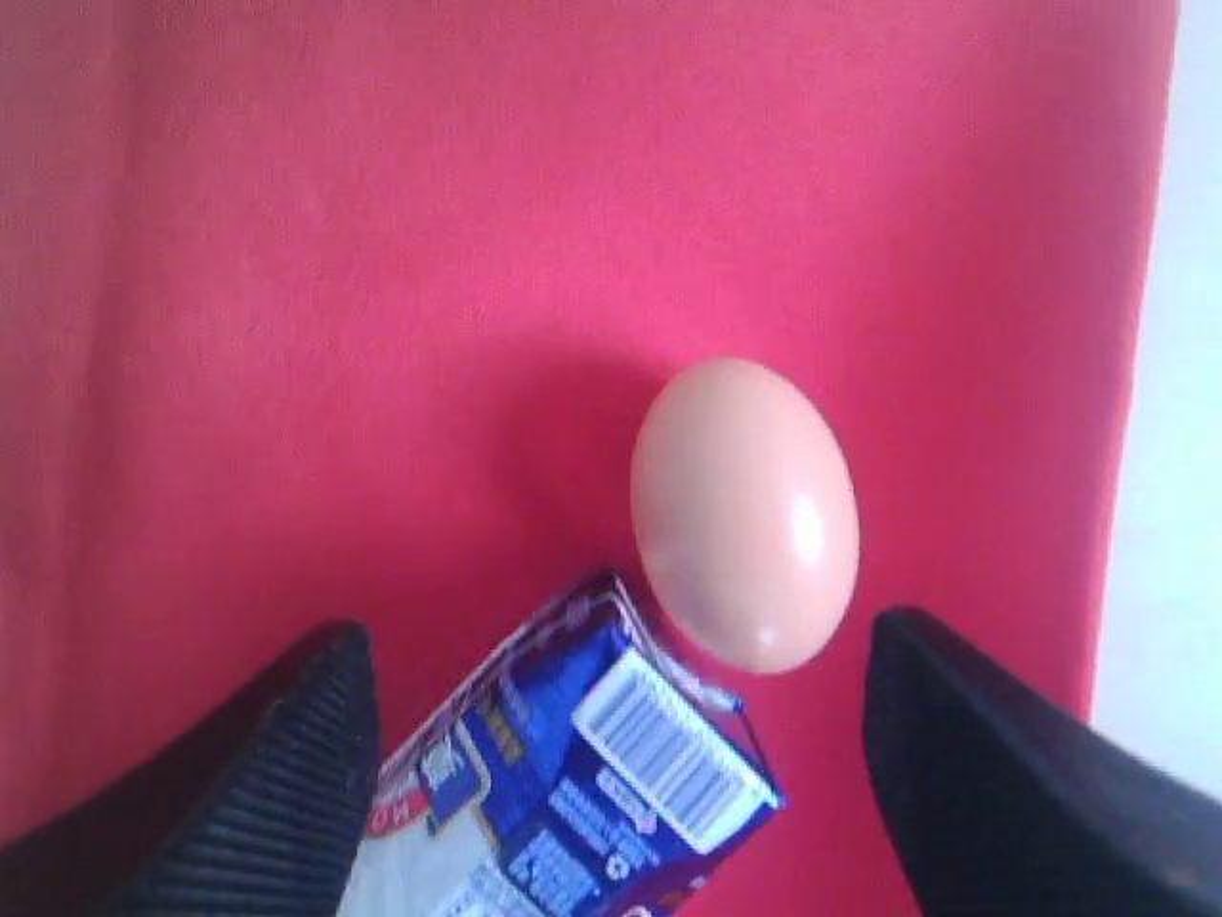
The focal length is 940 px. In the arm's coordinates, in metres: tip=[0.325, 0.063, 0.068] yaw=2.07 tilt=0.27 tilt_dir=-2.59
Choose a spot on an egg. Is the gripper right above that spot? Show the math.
Egg: at (745, 512)
Where the gripper would land: (614, 567)
Offset right in the picture ≈ 0.022 m
Offset up in the picture ≈ 0.014 m
Picture right, in the arm's axes = (cos(yaw), sin(yaw)) = (cos(2.07), sin(2.07)) = (-0.479, 0.878)
Picture up, in the arm's axes = (-sin(yaw), cos(yaw)) = (-0.878, -0.479)
Move = offset right × picture right + offset up × picture up = 0.022 × (-0.479, 0.878) + 0.014 × (-0.878, -0.479) = (-0.023, 0.013) m
New position = tip + move = (0.325, 0.063) + (-0.023, 0.013) = (0.302, 0.076) m
Length of the move = √((-0.023)² + 0.013²) = 0.026 m
Lined up (within 0.02 m)? 0.026 ≥ 0.02, so no
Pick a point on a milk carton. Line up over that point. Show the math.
Milk carton: at (575, 784)
Where the gripper would land: (614, 567)
Offset right in the picture ≈ -0.006 m
Offset up in the picture ≈ -0.028 m
Picture right, in the arm's axes = (cos(yaw), sin(yaw)) = (cos(2.07), sin(2.07)) = (-0.479, 0.878)
Picture up, in the arm's axes = (-sin(yaw), cos(yaw)) = (-0.878, -0.479)
Move = offset right × picture right + offset up × picture up = -0.006 × (-0.479, 0.878) + (-0.028) × (-0.878, -0.479) = (0.027, 0.008) m
New position = tip + move = (0.325, 0.063) + (0.027, 0.008) = (0.352, 0.071) m
Length of the move = √(0.027² + 0.008²) = 0.028 m
Lined up to begin with (within 0.02 m)? 0.028 ≥ 0.02, so no
